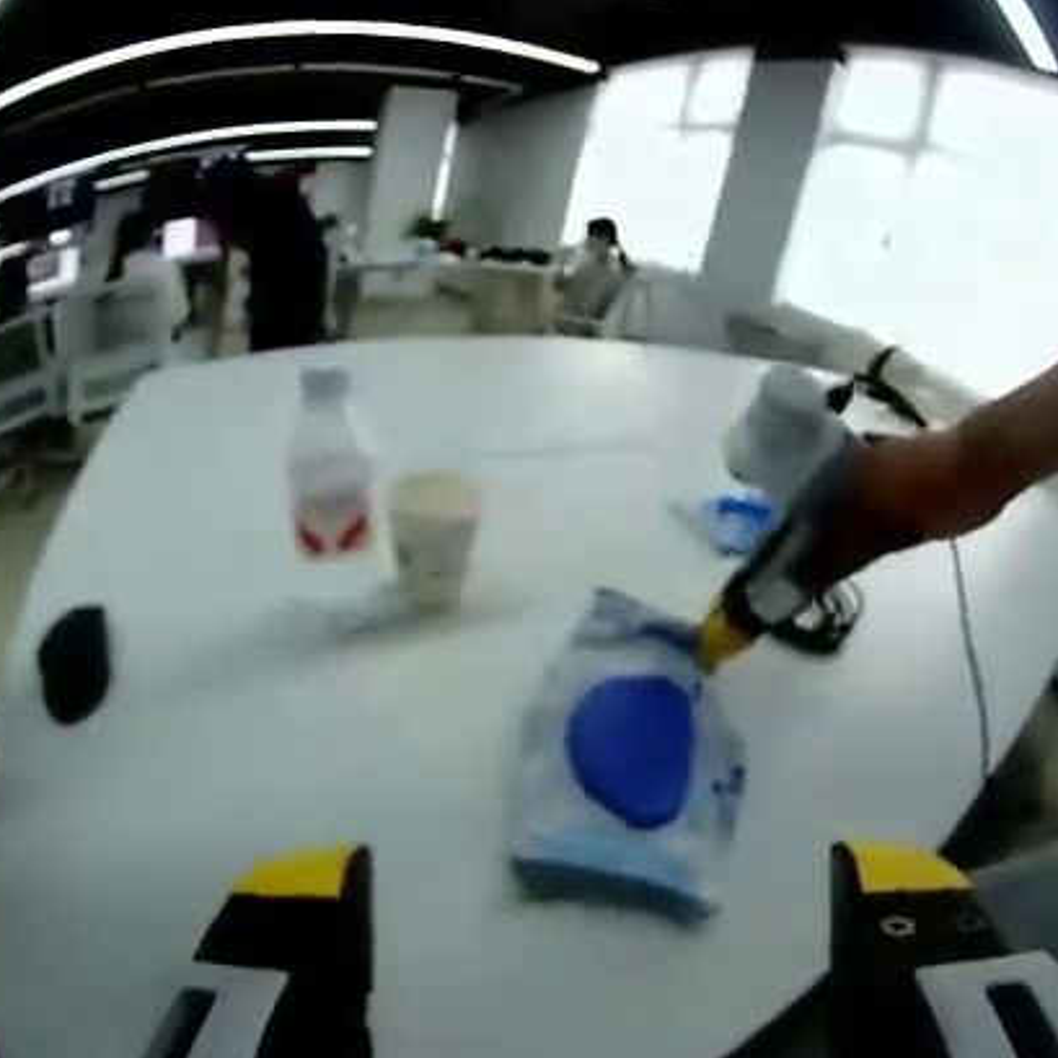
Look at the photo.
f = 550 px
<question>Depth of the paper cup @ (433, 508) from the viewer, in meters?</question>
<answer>0.336 meters</answer>
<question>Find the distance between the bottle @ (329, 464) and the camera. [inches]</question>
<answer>10.7 inches</answer>
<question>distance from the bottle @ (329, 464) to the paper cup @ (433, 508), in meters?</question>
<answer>0.080 meters</answer>
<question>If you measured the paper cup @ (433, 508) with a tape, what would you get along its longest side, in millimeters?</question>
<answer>96 millimeters</answer>
